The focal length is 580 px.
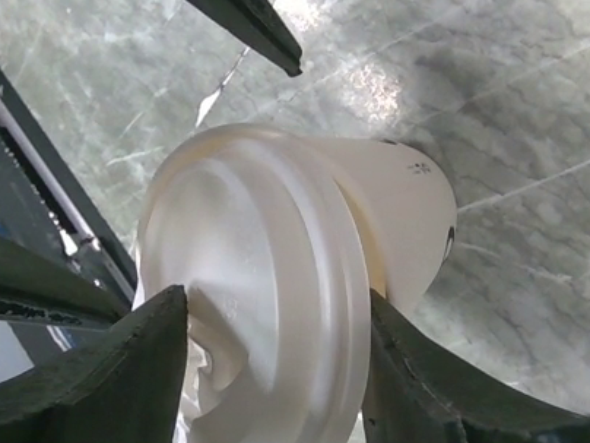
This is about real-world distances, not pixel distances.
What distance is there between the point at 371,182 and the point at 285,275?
0.180 ft

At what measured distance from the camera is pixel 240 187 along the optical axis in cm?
13.3

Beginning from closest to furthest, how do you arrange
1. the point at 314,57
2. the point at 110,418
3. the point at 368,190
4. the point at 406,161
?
the point at 110,418 → the point at 368,190 → the point at 406,161 → the point at 314,57

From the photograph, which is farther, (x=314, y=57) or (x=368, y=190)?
(x=314, y=57)

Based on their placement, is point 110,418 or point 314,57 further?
point 314,57

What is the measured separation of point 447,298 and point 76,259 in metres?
0.26

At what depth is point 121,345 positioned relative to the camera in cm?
10.0

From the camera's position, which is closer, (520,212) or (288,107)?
(520,212)

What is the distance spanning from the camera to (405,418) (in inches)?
3.24

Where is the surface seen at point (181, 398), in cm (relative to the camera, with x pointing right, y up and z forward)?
(-2.8, -4.4, 14.2)

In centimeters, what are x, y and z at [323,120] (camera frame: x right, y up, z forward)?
(1.3, 4.7, 26.9)

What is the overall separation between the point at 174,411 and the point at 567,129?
0.559 ft

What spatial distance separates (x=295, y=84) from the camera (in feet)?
0.90

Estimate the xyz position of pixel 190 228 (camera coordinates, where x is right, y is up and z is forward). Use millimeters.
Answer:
(-27, -2, 149)

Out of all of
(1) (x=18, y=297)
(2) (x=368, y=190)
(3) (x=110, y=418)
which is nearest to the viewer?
(3) (x=110, y=418)

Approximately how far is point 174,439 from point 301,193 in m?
0.07

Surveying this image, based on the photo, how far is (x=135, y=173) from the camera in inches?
13.69

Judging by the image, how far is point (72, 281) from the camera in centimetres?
15.2

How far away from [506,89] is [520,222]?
0.05 metres

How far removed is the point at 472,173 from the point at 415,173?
0.123 feet

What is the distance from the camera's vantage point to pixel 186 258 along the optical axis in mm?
149

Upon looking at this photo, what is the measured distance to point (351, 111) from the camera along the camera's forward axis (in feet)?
0.85

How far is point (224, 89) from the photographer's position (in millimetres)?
298
